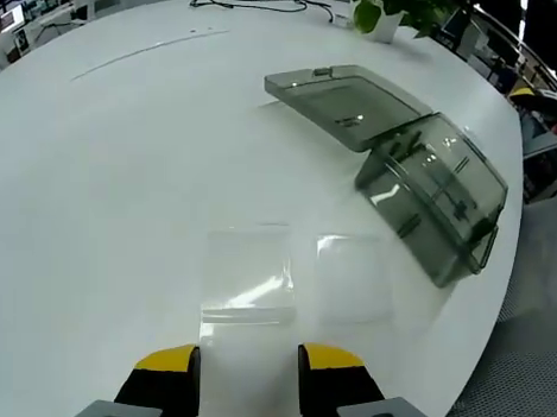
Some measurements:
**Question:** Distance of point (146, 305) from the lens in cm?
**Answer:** Roughly 11.9 centimeters

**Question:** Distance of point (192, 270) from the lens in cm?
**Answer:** Roughly 13.6 centimeters

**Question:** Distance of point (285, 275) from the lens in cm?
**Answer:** Roughly 14.5 centimeters

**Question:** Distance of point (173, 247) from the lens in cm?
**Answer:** Roughly 14.1 centimeters

